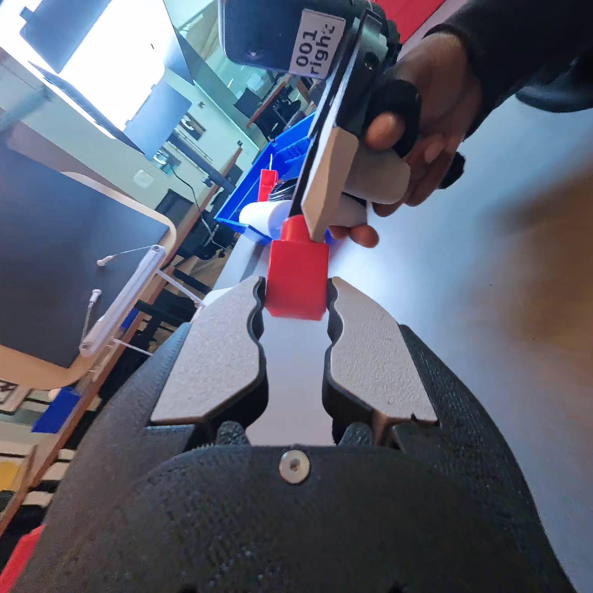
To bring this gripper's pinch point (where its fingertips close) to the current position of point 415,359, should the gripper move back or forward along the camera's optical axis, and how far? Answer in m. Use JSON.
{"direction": "back", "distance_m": 0.065}

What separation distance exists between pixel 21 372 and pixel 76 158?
508.8cm

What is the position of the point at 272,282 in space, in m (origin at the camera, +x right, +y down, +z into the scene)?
(-0.013, -0.007, 0.129)

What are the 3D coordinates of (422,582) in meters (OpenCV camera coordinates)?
(0.019, 0.043, 0.037)

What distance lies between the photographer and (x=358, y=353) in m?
0.081

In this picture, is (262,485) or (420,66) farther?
(420,66)

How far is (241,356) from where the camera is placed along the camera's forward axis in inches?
3.13

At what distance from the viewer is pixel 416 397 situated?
0.068 meters

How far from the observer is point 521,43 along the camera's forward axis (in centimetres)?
15.7

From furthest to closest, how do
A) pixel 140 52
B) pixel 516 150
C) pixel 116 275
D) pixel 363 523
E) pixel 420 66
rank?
pixel 140 52
pixel 116 275
pixel 516 150
pixel 420 66
pixel 363 523

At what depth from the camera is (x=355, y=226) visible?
0.599 ft

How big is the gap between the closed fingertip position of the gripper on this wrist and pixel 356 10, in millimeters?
184

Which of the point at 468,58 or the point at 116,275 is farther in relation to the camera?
the point at 116,275

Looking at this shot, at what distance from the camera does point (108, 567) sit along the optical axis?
0.125 ft

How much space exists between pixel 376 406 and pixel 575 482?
0.122 metres

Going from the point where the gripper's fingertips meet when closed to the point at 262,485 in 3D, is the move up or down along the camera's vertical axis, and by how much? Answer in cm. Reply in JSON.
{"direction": "down", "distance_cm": 4.5}

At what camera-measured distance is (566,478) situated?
111 mm

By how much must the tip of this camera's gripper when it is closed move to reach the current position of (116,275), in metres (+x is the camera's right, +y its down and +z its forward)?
(-0.310, -0.027, 0.286)

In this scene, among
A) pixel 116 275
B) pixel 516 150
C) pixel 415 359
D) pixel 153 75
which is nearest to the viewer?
pixel 415 359

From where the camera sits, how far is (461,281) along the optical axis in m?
0.191

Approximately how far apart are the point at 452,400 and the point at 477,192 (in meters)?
0.229

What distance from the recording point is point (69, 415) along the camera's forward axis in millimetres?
1288

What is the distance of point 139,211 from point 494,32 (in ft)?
1.751

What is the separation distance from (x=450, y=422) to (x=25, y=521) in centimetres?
194.8

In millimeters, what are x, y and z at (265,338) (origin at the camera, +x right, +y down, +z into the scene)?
(-43, 59, 346)

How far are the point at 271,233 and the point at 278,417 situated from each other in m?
0.252

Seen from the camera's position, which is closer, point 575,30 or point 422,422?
point 422,422
